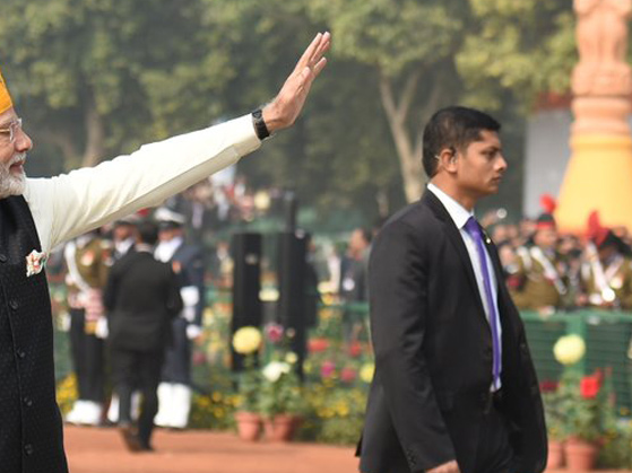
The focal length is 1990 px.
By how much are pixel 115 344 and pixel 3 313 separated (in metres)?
11.7

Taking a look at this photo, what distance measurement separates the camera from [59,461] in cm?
412

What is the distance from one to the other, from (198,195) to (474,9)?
1350 centimetres

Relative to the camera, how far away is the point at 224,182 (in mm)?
46569

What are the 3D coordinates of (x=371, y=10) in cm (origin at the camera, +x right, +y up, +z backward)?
(146, 595, -5240)

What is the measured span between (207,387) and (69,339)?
1.91m

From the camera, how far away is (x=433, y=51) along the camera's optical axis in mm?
52802

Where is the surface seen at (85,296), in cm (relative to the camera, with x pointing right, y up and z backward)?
(-216, -56, -1863)

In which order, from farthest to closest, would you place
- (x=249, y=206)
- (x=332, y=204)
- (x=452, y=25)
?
1. (x=332, y=204)
2. (x=452, y=25)
3. (x=249, y=206)

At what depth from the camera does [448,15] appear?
52.6m

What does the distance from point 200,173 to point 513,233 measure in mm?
21386

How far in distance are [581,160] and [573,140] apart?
1.16 metres

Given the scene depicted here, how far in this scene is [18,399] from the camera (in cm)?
403

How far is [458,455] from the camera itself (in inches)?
225

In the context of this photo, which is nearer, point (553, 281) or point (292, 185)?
point (553, 281)

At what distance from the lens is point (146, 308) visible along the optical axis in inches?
621

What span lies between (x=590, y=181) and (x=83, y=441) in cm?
1685

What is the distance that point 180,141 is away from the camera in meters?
4.38

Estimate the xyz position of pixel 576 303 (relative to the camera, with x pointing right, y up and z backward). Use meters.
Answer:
(2.49, -0.64, -19.12)

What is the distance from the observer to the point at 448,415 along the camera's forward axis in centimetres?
574

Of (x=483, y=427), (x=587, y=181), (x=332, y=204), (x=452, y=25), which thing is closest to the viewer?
(x=483, y=427)

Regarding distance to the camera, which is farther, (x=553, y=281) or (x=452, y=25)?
(x=452, y=25)

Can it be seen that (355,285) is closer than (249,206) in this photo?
Yes
